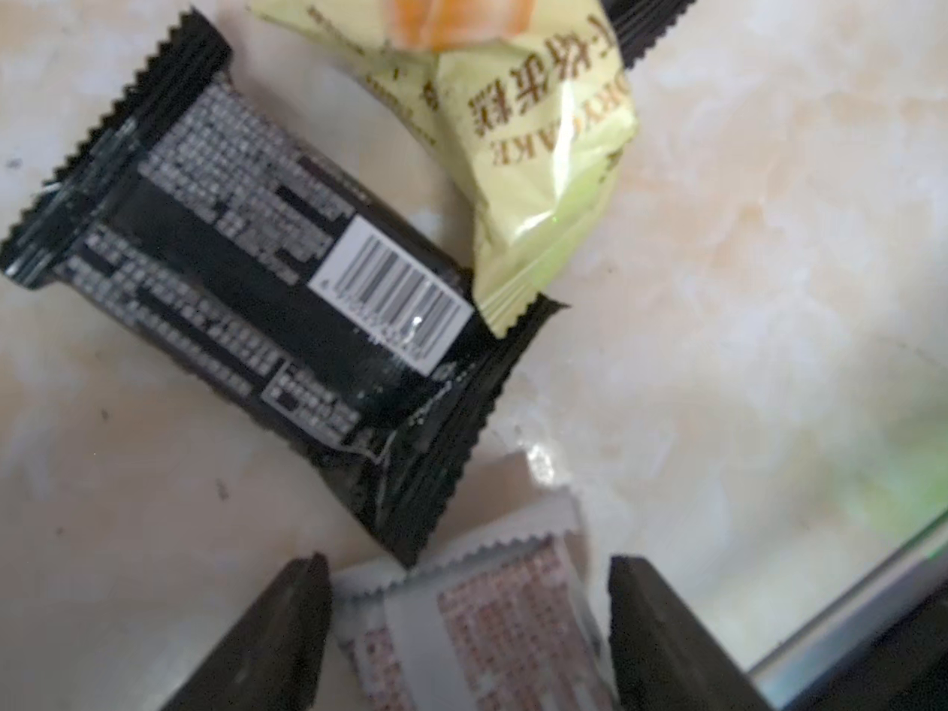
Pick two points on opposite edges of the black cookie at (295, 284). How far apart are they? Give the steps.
Real size ≈ 8.3 cm
Edges: (90, 135), (486, 422)
Size in the image = √((486 − 90)² + (422 − 135)²) = 489 px
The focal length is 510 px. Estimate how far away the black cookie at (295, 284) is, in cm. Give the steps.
Depth = focal length × real size / size in the image = 510 × 8.3 / 489 = 8.7 cm
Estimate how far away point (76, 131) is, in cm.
9.7
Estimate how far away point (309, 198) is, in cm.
9.1
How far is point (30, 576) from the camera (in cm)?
9.2
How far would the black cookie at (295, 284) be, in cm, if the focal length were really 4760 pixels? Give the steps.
Depth = focal length × real size / size in the image = 4760 × 8.3 / 489 = 80.8 cm
